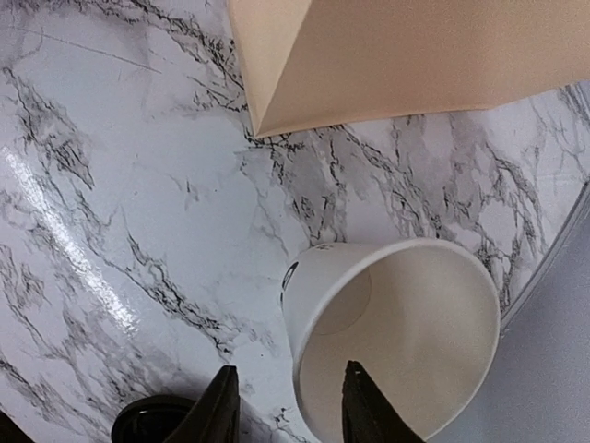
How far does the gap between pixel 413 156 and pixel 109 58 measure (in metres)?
0.227

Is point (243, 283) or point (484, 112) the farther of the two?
point (484, 112)

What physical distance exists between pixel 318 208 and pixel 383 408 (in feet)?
0.488

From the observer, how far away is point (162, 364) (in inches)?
7.48

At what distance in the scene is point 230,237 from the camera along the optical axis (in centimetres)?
19.6

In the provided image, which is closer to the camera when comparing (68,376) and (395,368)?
(395,368)

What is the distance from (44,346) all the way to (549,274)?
464 millimetres

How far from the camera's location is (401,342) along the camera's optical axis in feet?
0.503

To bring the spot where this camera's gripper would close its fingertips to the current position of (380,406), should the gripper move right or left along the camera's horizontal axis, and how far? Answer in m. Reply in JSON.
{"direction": "right", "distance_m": 0.022}

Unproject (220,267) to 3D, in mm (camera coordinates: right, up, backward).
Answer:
(-42, -30, -195)

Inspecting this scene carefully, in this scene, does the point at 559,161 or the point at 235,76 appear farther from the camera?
the point at 559,161

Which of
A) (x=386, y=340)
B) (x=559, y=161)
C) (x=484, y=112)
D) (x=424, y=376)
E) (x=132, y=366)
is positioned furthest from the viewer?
(x=559, y=161)

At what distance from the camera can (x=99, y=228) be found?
0.180m

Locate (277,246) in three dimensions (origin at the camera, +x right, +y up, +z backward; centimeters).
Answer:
(-0.6, -1.7, -20.1)

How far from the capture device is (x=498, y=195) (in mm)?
234

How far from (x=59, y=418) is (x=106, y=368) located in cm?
7.9

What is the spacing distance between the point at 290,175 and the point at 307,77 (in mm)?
106

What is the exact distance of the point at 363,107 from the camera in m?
0.165

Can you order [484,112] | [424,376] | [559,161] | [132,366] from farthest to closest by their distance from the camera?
[559,161], [484,112], [132,366], [424,376]

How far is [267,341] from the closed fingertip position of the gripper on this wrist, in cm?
11.4

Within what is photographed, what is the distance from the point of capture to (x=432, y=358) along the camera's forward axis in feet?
0.430

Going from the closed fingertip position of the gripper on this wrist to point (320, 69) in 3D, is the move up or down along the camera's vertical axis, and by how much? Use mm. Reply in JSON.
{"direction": "up", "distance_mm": 99}

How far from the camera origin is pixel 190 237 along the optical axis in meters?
0.191

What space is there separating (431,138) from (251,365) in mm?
210

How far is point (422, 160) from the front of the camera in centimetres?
21.8

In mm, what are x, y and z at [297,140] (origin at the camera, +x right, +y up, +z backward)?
(6, 51, -201)

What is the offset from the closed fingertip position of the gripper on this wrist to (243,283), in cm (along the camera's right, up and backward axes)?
(-2.9, 1.1, -10.5)
